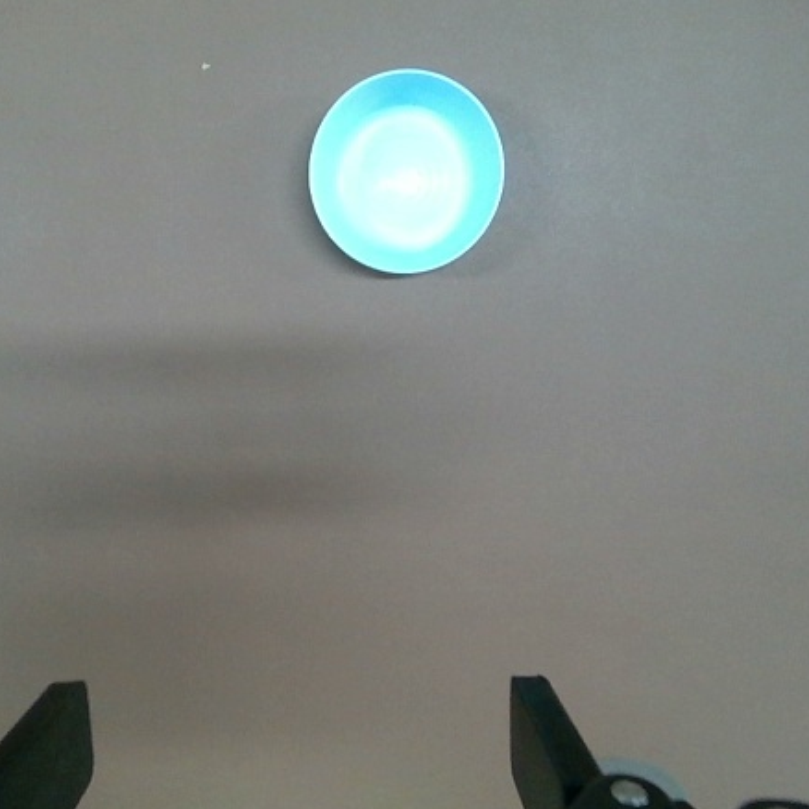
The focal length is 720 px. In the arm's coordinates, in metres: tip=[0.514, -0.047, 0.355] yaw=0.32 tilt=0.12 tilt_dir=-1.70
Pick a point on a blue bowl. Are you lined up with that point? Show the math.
Blue bowl: at (403, 172)
Going straight down, the gripper lands at: (355, 399)
Offset right in the image ~ 0.035 m
Offset up in the image ~ 0.155 m
Image right, in the arm's axes = (cos(yaw), sin(yaw)) = (cos(0.32), sin(0.32)) = (0.949, 0.315)
Image up, in the arm's axes = (-sin(yaw), cos(yaw)) = (-0.315, 0.949)
Move = offset right * image right + offset up * image up = 0.035 * (0.949, 0.315) + 0.155 * (-0.315, 0.949) = (-0.016, 0.158) m
Target = tip + move = (0.514, -0.047) + (-0.016, 0.158) = (0.498, 0.111) m
Length of the move = sqrt((-0.016)**2 + 0.158**2) = 0.159 m
Lined up (within 0.02 m)? 0.159 >= 0.02, so no
